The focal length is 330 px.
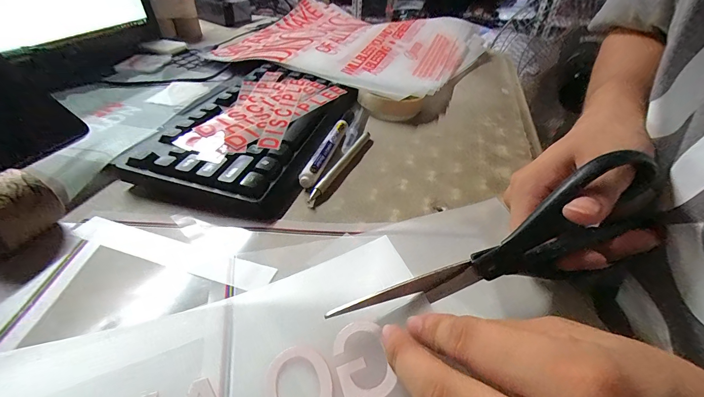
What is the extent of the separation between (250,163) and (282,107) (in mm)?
106

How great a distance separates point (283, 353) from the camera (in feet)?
0.566

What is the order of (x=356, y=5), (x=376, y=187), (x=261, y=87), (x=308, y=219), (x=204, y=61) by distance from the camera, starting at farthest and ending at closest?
(x=356, y=5) > (x=204, y=61) > (x=261, y=87) > (x=376, y=187) > (x=308, y=219)

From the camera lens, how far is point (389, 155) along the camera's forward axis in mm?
346

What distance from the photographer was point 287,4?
235.5 centimetres

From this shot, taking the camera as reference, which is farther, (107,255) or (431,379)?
(107,255)

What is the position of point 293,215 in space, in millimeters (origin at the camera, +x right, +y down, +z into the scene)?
(-47, 14, 265)

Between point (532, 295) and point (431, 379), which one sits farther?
point (532, 295)

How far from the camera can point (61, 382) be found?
0.157m

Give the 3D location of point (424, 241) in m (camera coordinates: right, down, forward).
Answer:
(0.054, 0.032, 0.247)

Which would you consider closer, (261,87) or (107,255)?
(107,255)

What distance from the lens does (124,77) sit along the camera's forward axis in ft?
1.393

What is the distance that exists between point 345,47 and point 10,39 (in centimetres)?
68.9

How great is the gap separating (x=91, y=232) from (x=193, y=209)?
68 millimetres

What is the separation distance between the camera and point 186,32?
62.4 cm

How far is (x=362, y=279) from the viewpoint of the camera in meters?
0.203

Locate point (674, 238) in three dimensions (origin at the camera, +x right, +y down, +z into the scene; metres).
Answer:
(0.181, 0.023, 0.186)

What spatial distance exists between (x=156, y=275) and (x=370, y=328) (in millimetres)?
150

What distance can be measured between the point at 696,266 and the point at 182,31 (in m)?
0.744

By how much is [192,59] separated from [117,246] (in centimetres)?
36.1

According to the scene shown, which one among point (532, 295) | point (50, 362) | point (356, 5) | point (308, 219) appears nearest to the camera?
point (50, 362)

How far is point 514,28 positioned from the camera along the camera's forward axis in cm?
212.7

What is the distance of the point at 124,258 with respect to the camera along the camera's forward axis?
0.744 ft
